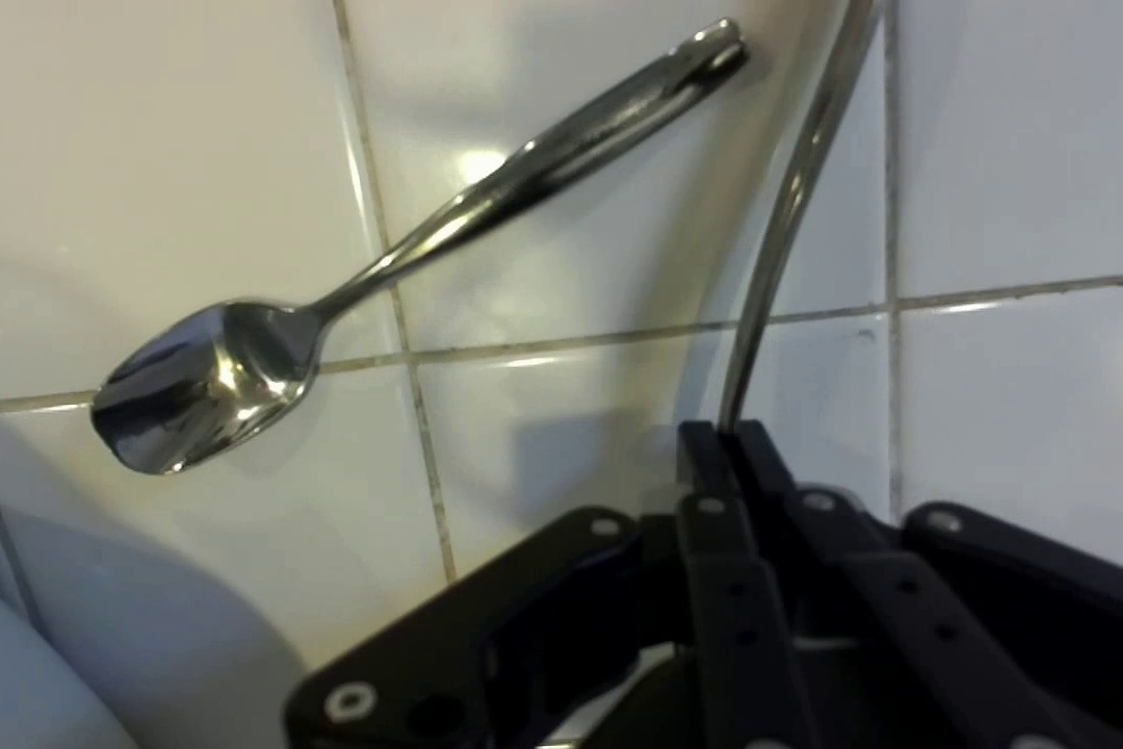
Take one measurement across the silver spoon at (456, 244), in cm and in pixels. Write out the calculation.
Real span ≈ 14.0 cm
Opposite edges: (104, 441), (657, 133)
Span in pixels = √((657 − 104)² + (441 − 133)²) = 633 px
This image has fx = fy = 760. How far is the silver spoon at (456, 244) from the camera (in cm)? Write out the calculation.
Distance from the camera = focal length × real span / span in pixels = 760 × 14.0 / 633 = 16.8 cm
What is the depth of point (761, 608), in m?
0.094
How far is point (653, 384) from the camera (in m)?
0.185
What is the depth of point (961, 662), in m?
0.083
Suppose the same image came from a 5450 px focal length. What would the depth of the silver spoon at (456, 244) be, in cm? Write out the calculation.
Distance from the camera = focal length × real span / span in pixels = 5450 × 14.0 / 633 = 120.5 cm
